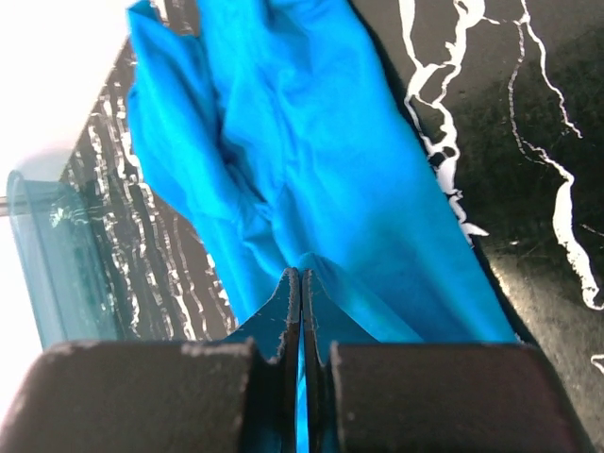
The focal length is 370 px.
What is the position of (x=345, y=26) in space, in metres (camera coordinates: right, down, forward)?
(0.020, -0.101, 0.181)

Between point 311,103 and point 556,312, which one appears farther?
point 311,103

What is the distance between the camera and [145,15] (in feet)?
0.820

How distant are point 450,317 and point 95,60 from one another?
43.2 cm

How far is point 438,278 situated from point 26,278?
775 millimetres

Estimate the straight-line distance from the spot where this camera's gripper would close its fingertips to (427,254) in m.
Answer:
0.061

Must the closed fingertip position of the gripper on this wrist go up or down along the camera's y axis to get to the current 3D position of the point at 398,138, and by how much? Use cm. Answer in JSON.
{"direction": "up", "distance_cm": 6.2}

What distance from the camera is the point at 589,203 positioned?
0.433 feet

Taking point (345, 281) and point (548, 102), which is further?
point (345, 281)

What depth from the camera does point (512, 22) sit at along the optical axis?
13.8cm

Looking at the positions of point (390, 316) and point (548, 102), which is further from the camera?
point (390, 316)

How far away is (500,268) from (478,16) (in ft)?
0.340

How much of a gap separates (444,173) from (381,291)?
2.58 inches

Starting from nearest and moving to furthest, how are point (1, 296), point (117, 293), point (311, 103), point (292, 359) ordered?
point (292, 359) < point (311, 103) < point (117, 293) < point (1, 296)

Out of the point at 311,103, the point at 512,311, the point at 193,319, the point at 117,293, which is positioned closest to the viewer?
the point at 512,311

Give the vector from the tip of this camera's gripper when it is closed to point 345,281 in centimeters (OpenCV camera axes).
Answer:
(2.0, 0.4, 2.3)

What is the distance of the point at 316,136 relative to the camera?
206mm

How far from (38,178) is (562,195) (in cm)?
76.6

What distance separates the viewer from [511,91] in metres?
0.143

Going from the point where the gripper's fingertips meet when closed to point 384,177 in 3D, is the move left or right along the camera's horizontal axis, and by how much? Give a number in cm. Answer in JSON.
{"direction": "right", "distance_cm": 4.0}

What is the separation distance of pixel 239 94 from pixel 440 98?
120mm

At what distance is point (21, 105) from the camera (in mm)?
428

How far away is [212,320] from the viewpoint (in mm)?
352

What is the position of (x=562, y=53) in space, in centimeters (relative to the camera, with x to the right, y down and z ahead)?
(9.1, -6.3, 12.9)

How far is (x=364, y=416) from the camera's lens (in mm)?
30

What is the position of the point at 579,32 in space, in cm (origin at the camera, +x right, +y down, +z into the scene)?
(9.4, -6.8, 12.5)

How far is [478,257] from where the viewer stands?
0.164 m
